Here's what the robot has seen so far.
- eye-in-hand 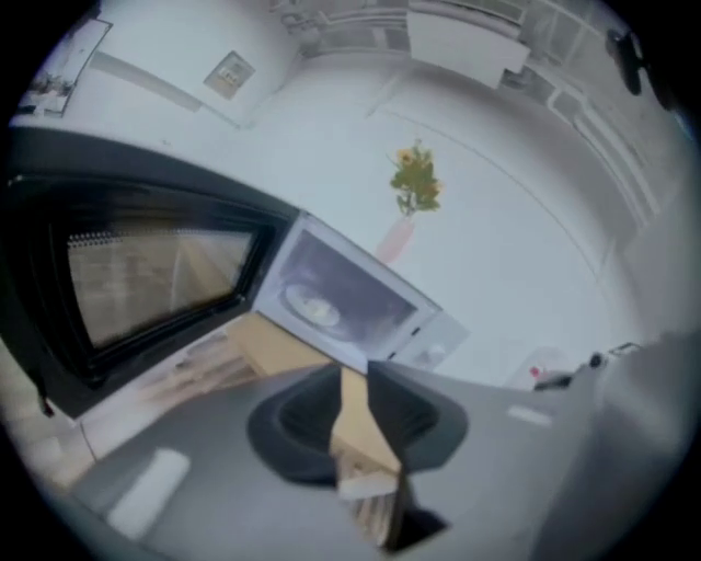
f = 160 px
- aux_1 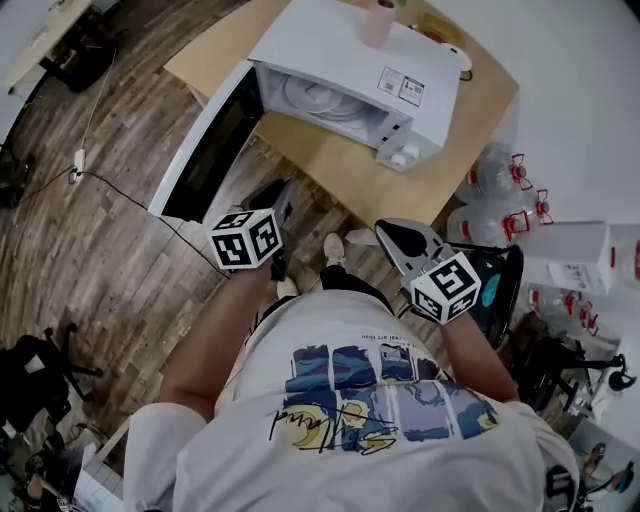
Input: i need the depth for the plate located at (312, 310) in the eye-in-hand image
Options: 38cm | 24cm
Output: 38cm
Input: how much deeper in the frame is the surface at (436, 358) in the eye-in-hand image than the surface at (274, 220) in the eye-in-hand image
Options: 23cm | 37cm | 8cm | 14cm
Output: 8cm
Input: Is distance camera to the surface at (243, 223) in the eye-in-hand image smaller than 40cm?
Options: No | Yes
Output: Yes
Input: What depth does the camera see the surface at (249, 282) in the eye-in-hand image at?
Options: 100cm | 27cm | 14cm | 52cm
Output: 27cm
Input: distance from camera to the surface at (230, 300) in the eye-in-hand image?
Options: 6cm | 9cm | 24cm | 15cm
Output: 24cm
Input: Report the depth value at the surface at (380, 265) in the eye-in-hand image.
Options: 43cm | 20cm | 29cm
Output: 29cm
